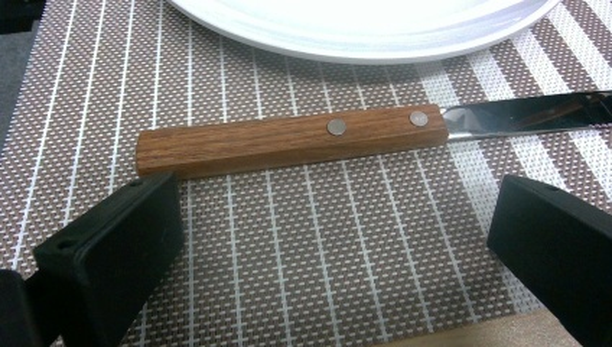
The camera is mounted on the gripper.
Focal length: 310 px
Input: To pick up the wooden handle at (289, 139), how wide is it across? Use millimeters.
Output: Somewhere near 15 mm.
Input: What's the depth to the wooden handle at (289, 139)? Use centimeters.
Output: Roughly 9.9 cm.
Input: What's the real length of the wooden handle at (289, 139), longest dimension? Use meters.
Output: It's 0.099 m long.
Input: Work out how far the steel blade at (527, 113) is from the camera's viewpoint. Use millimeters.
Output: The steel blade at (527, 113) sits about 113 mm away.
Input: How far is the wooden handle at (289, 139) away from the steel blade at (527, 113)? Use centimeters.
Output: About 8.7 cm apart.
